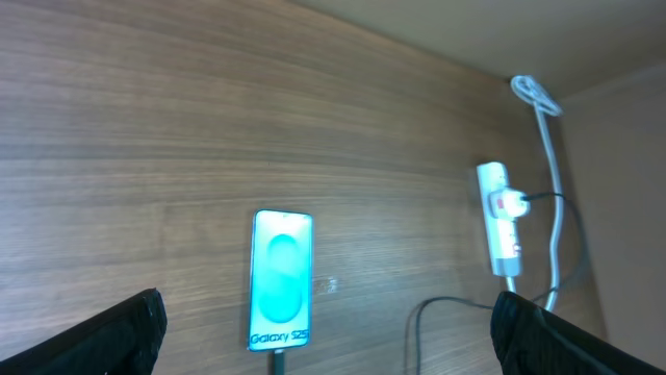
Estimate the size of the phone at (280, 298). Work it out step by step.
True size ≈ 14.4 cm
Opposite edges: (278, 348), (284, 212)
Apparent size = sqrt((284 - 278)^2 + (348 - 212)^2) = 136 px
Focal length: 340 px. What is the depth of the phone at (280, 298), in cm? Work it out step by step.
Depth = focal length * true size / apparent size = 340 * 14.4 / 136 = 36.0 cm
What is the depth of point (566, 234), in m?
0.782
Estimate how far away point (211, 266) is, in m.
0.337
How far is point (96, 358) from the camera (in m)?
0.068
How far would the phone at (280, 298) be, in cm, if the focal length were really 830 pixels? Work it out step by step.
Depth = focal length * true size / apparent size = 830 * 14.4 / 136 = 87.9 cm
